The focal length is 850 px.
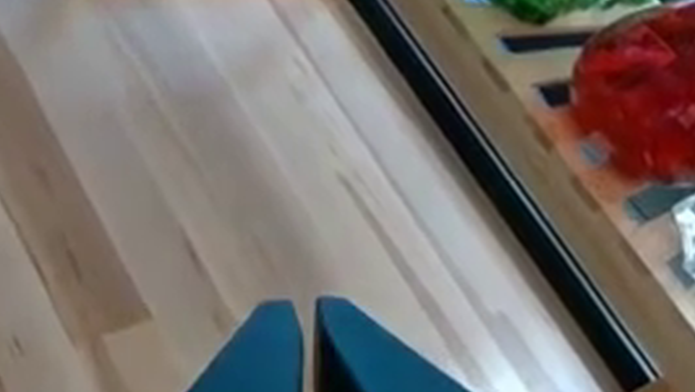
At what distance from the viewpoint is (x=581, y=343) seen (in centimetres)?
59.1

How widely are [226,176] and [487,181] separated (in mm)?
239

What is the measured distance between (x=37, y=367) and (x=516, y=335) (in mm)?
320

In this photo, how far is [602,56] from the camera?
1.115ft

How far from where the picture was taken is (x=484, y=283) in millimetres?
560

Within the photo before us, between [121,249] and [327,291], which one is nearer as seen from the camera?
[121,249]

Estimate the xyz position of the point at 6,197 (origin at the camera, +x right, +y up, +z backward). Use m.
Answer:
(-0.150, -0.001, -0.355)

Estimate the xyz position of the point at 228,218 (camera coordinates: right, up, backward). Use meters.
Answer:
(-0.063, -0.012, -0.440)

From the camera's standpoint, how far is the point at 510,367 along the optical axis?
52.5cm

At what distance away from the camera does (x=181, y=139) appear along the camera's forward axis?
1.480 ft

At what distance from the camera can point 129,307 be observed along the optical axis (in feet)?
1.199

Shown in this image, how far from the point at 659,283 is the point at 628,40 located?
9.2cm

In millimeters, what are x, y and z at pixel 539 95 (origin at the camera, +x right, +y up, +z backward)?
(72, 39, -340)

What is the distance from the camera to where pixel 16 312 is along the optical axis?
326 millimetres

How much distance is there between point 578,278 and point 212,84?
0.930 feet

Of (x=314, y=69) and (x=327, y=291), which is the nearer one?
(x=327, y=291)

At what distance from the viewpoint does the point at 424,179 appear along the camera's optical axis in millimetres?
588

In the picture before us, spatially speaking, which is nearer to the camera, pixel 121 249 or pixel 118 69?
pixel 121 249

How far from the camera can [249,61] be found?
0.537 m

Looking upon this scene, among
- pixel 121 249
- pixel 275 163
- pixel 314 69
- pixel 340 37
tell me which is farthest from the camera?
pixel 340 37

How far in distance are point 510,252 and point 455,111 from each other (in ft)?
0.358

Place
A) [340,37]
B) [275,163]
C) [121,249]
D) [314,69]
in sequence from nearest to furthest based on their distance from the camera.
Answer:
[121,249]
[275,163]
[314,69]
[340,37]

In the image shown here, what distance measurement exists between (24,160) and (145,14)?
156 mm
